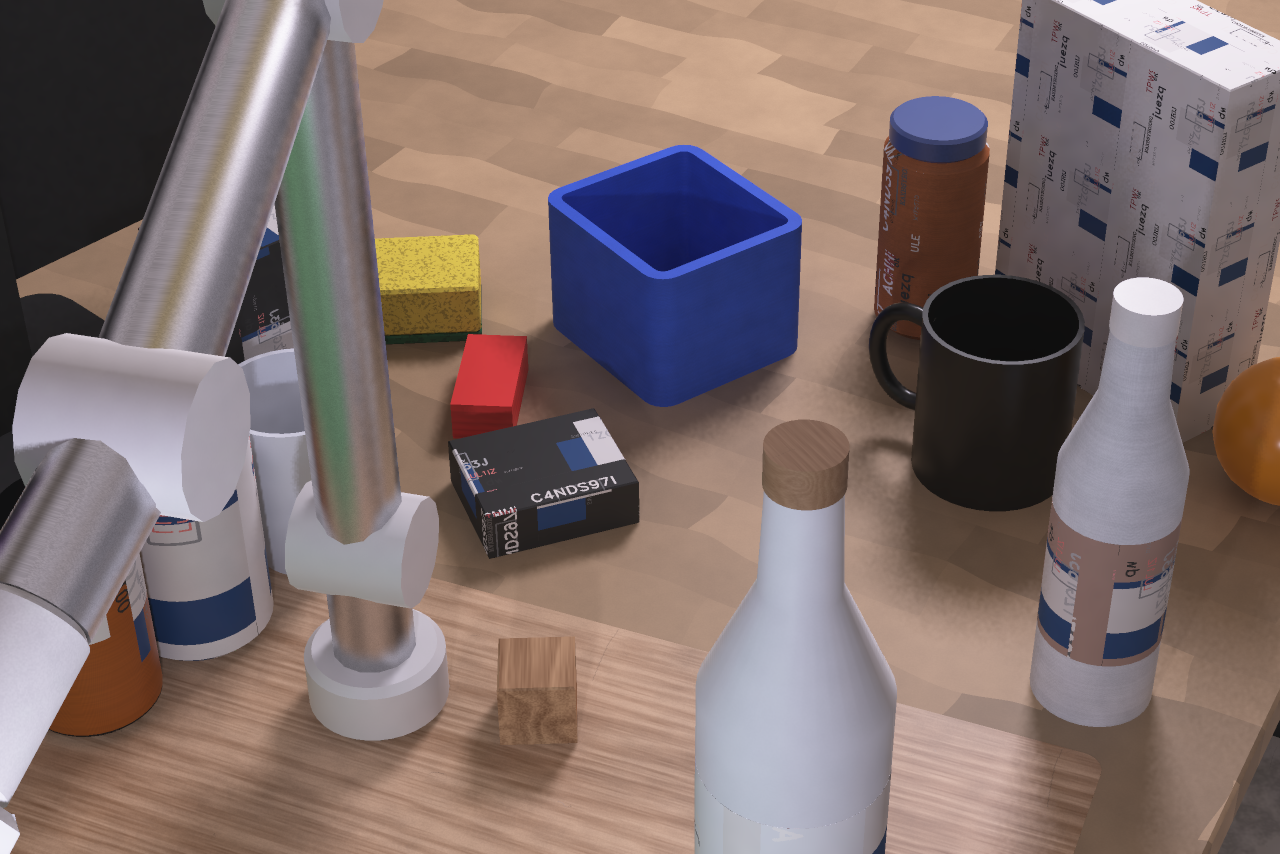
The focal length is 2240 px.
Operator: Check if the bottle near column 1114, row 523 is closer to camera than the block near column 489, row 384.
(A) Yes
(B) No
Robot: A
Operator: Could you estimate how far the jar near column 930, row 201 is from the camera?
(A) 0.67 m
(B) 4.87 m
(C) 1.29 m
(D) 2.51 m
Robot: C
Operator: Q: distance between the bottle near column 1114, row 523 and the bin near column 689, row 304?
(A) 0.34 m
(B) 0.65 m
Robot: A
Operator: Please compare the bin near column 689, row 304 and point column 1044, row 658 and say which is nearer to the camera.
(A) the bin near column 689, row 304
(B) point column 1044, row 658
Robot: B
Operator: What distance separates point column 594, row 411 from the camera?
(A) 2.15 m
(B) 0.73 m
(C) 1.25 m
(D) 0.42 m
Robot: C
